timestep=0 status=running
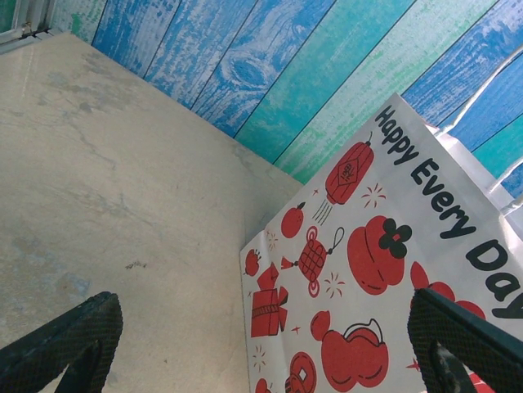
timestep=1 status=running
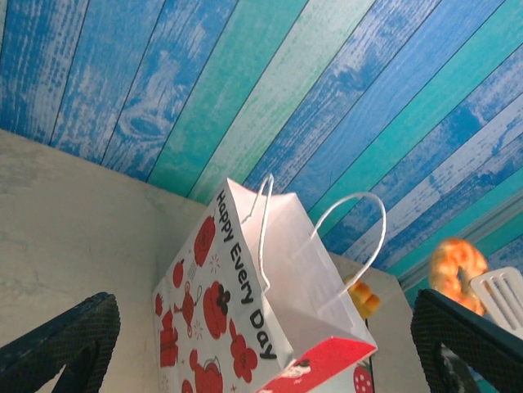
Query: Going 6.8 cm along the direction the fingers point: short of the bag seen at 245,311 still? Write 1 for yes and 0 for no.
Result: 1
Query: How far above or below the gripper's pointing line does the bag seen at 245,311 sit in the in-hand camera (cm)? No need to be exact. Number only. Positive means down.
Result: 15
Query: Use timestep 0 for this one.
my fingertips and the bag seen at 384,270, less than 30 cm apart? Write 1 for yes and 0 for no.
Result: 1
